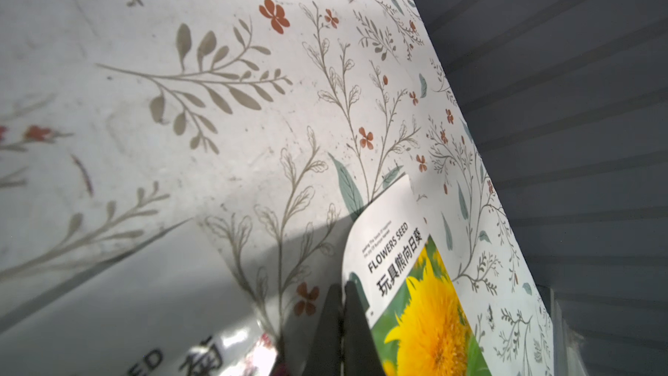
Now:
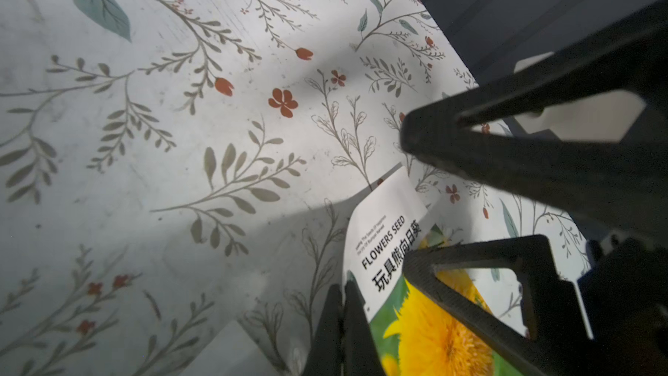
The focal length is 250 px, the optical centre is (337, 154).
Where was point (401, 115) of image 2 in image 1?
[385, 78]
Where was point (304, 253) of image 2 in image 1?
[281, 173]
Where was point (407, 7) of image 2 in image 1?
out of view
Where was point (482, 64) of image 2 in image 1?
[451, 67]
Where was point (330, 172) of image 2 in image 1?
[315, 102]
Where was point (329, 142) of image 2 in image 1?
[318, 74]
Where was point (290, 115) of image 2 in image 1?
[281, 31]
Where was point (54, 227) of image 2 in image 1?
out of view
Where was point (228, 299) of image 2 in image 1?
[187, 196]
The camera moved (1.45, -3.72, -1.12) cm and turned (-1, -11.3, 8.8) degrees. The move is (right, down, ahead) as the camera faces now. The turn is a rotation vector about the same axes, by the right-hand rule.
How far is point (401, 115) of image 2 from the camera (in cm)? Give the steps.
Same point in image 1: (385, 78)
Lens distortion: small
Corrected for the turn = (385, 78) rotated by (1, 11.3, -8.8) degrees = (425, 58)
Shift in y = 58 - 115 = -57 px
Pixels from centre = 58 - 154 = -96 px
Depth = (focal length × move down - pixels from centre × move ahead) / shift = (250 × (-3.72) - (-96) × (-1.12)) / (-57) = (-930 - 107.52) / (-57) = -1037.52 / (-57) = 18.2 cm
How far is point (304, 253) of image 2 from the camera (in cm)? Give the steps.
Same point in image 1: (281, 173)
Lens distortion: small
Corrected for the turn = (281, 173) rotated by (1, 11.3, -8.8) degrees = (334, 173)
Shift in y = 173 - 253 = -80 px
Pixels from centre = 173 - 154 = 19 px
Depth = (focal length × move down - pixels from centre × move ahead) / shift = (250 × (-3.72) - 19 × (-1.12)) / (-80) = (-930 - (-21.28)) / (-80) = -908.72 / (-80) = 11.4 cm
